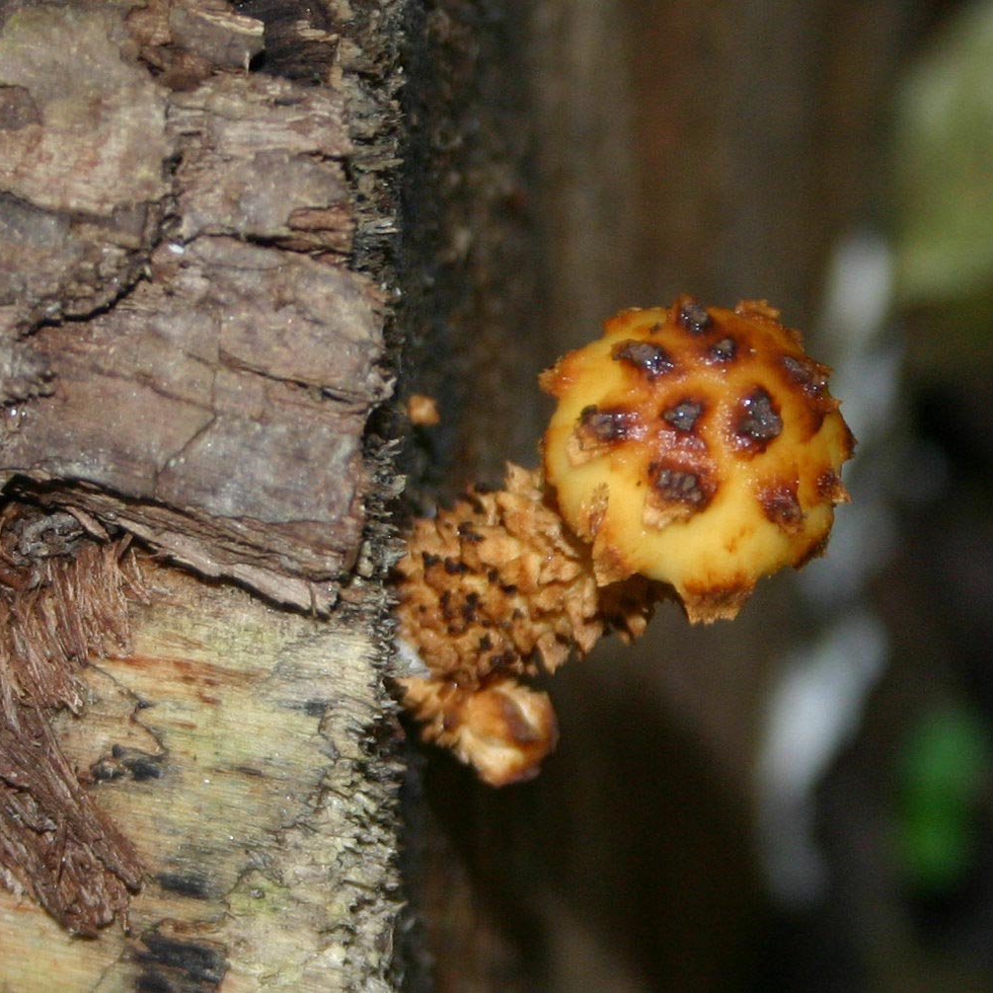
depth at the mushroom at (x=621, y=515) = 0.25 meters
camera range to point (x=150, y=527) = 0.25 meters
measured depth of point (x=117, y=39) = 0.24 meters
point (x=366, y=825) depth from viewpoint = 0.25 meters
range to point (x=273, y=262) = 0.24 meters
